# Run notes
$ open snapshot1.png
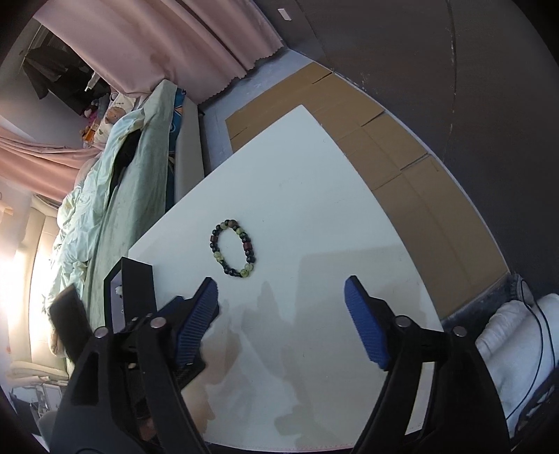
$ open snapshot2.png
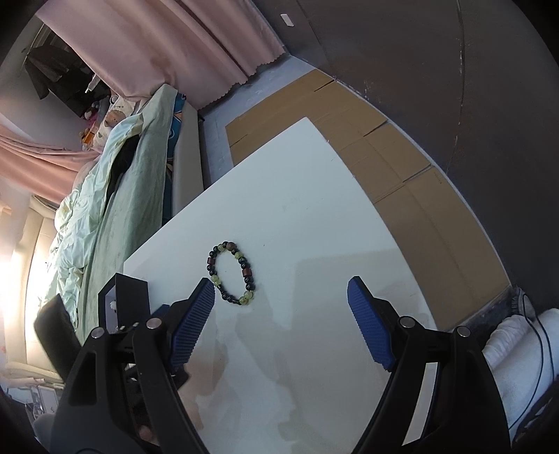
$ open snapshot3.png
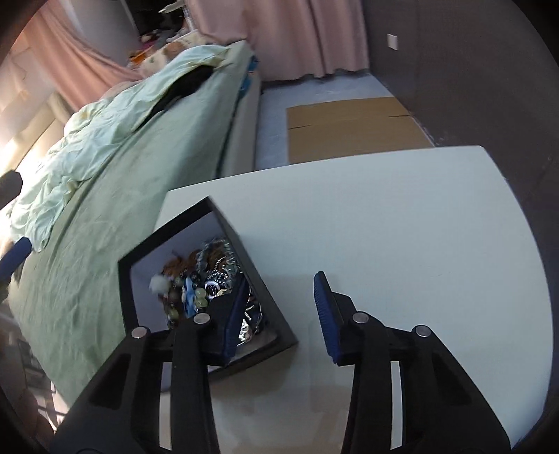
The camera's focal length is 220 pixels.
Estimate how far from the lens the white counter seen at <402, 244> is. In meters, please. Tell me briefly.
Approximately 0.160 m.

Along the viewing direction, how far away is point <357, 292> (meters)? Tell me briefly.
0.152 m.

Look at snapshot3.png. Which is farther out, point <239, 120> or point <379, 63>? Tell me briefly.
Point <379, 63> is the farther one.

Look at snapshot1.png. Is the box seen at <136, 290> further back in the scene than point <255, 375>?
yep

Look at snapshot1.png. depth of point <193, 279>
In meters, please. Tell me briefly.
Roughly 0.255 m from the viewpoint.

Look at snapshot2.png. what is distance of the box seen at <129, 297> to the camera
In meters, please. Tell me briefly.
It's about 0.245 m away.

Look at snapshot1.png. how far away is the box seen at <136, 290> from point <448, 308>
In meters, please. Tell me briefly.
My estimate is 0.690 m.

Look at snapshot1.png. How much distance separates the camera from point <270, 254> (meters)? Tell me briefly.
About 0.209 m.

